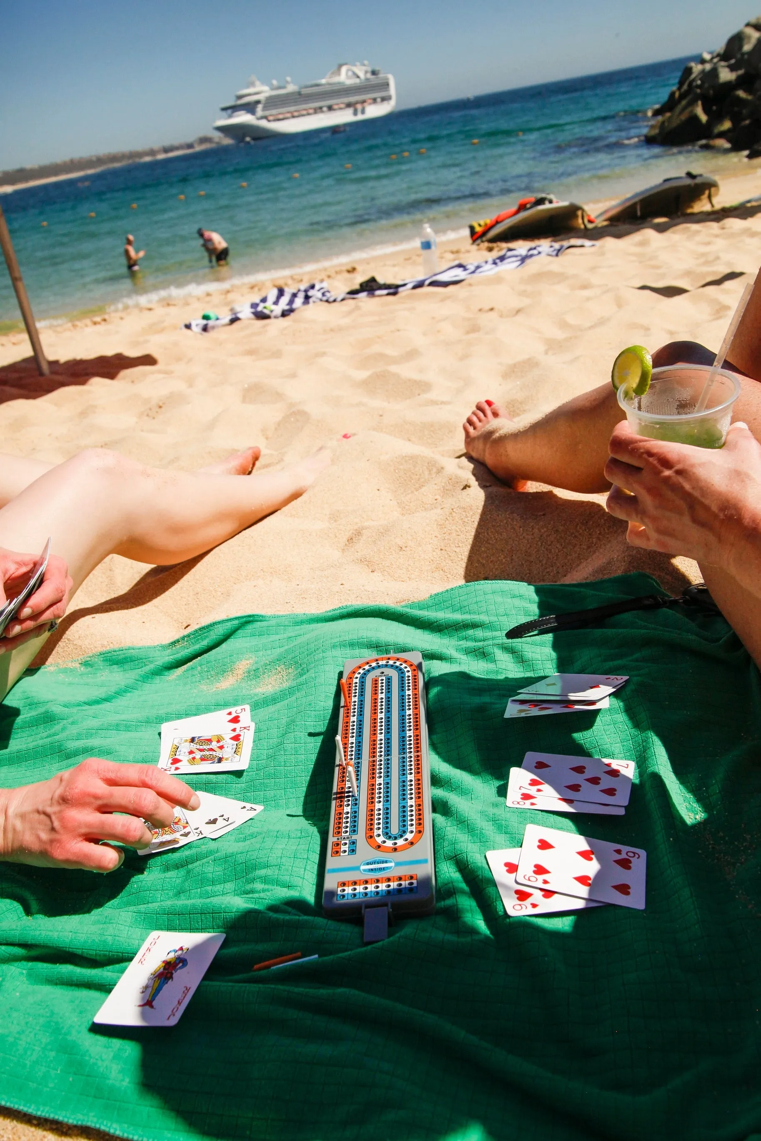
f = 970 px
How much distance separates the camera from the playing card at pixel x=582, y=866? Round it.
Approx. 73 cm.
Report the depth value at the plastic cup at pixel x=682, y=404. Round it.
Approx. 79 cm.
So how far away from us is point x=612, y=881 in this picture? Round it.
Approx. 72 cm.
Find the distance between point x=482, y=824 and the camera. Round it.
Approx. 77 cm.
Does point x=31, y=808 fall at a range of less than 200 cm from the camera? (Y/N)
Y.
Work out how far point x=295, y=837 is from the camera's viewpoint. Round it.
Approx. 80 cm.
